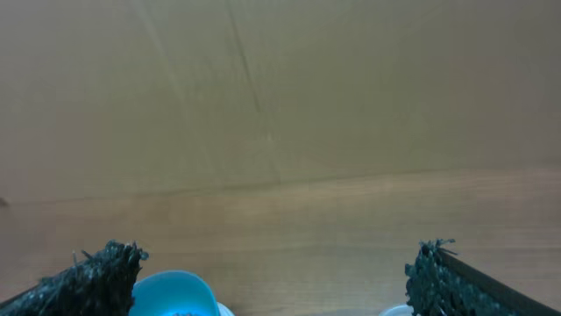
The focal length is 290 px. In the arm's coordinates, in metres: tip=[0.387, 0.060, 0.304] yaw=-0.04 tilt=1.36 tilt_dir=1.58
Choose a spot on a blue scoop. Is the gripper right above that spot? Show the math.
Blue scoop: pixel (172, 293)
Where the gripper would land: below the image
Error right in the image: about -0.204 m
Error up in the image: about 0.134 m
Image right, in the arm's axes = (cos(yaw), sin(yaw)) = (cos(-0.04), sin(-0.04)) = (0.999, -0.040)
Image up, in the arm's axes = (-sin(yaw), cos(yaw)) = (0.040, 0.999)
Move = error right * image right + error up * image up = -0.204 * (0.999, -0.040) + 0.134 * (0.040, 0.999) = (-0.198, 0.142) m
Goal = tip + move = (0.387, 0.060) + (-0.198, 0.142) = (0.189, 0.202) m
Length of the move = sqrt((-0.198)^2 + 0.142^2) = 0.244 m
Lined up (within 0.02 m)? 0.244 >= 0.02, so no
